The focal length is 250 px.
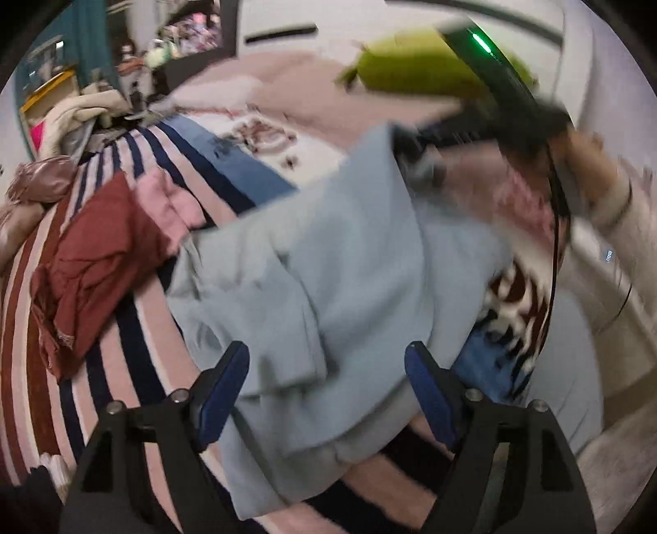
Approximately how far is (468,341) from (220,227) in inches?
11.80

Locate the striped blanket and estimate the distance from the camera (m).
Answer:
(122, 369), 0.177 m

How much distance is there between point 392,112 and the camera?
34.2cm

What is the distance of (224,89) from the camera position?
60.9cm

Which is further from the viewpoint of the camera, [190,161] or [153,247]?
[190,161]

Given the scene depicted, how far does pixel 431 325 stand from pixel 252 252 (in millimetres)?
184

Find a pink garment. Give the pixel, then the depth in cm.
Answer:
(172, 205), 29.1 cm

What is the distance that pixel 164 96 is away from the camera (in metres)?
0.868

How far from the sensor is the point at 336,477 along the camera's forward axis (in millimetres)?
134

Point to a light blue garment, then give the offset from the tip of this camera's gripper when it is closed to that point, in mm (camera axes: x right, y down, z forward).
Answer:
[340,263], offset (10, -47, 56)

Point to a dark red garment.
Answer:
(95, 263)

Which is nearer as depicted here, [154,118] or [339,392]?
[339,392]

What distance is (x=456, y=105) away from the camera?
0.329 m

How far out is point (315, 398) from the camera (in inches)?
6.30

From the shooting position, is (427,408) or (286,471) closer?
(427,408)

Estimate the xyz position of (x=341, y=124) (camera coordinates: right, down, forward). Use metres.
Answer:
(0.024, -0.270, 0.382)

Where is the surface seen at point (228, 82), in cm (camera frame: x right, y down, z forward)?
(-33.4, -66.7, 61.4)

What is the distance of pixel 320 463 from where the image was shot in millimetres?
139

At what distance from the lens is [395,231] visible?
0.182 metres

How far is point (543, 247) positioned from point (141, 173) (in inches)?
30.83

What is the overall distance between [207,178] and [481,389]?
1.560ft
